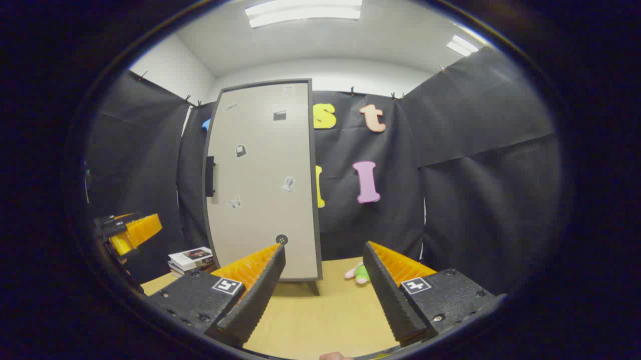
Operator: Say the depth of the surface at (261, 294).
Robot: Looking through the camera, the surface at (261, 294) is about 0.073 m away.
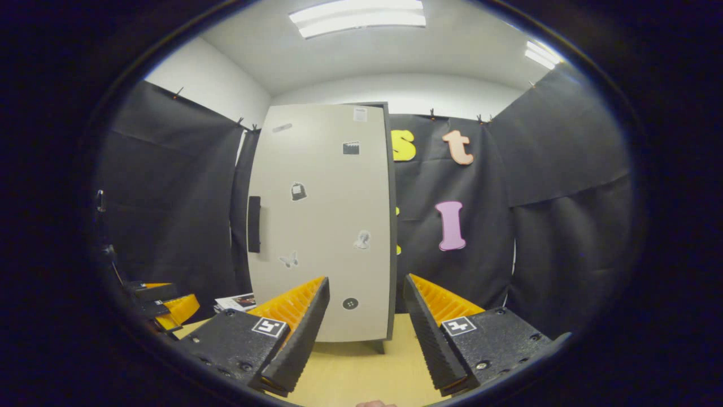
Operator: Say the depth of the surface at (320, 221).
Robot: Looking through the camera, the surface at (320, 221) is about 0.406 m away.
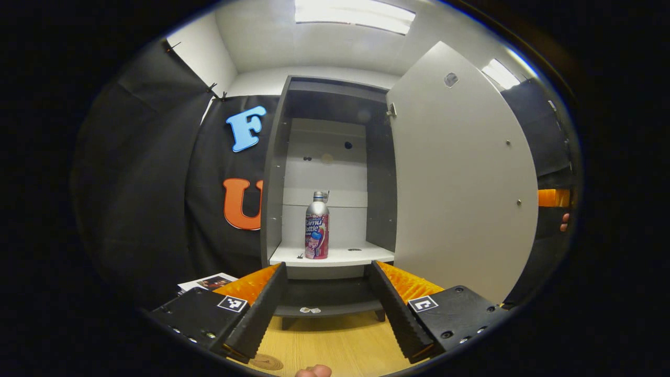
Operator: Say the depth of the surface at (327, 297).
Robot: Looking through the camera, the surface at (327, 297) is about 0.461 m away.
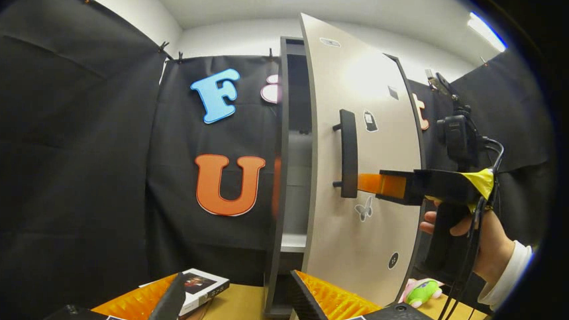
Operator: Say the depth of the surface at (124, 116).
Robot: Looking through the camera, the surface at (124, 116) is about 0.719 m away.
